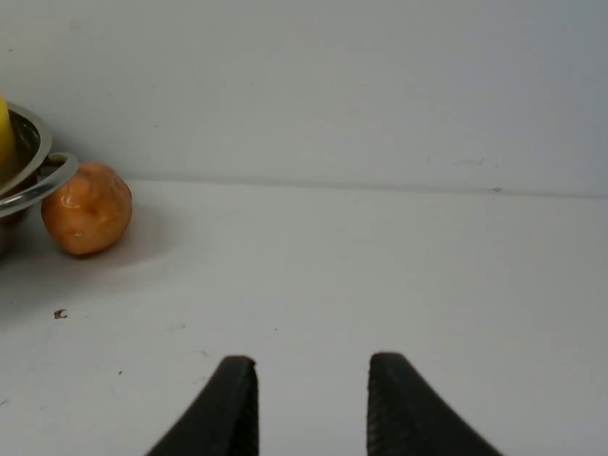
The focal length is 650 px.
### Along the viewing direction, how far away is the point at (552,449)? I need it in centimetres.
34.6cm

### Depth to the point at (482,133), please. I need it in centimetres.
57.2cm

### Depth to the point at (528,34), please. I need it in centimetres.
52.3cm

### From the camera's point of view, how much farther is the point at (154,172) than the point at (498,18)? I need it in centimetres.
9.2cm

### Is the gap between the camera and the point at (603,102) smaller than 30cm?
Nope

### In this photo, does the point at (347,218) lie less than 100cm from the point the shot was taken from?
Yep

